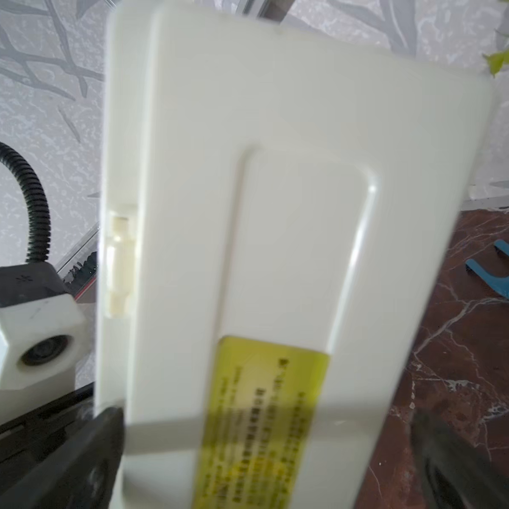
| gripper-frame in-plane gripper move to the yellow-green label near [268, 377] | Right by 0.001 meters, up by 0.024 meters. |
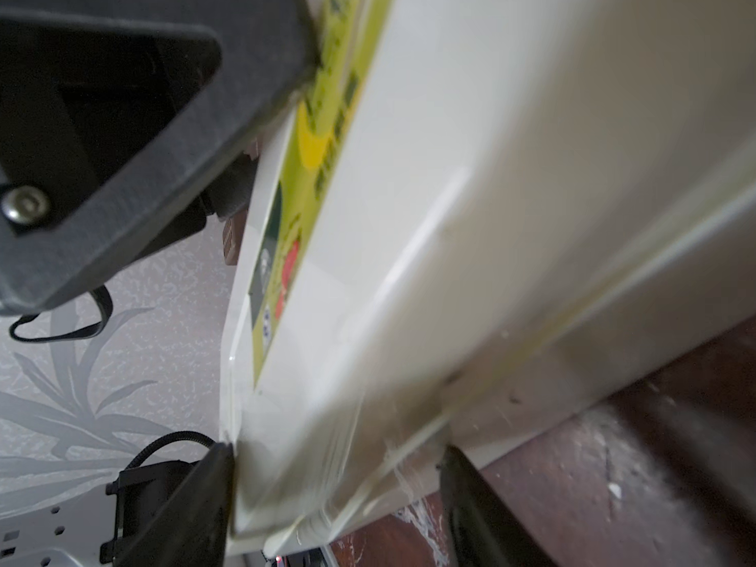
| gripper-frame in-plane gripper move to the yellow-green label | Left by 0.012 meters, up by 0.056 meters. |
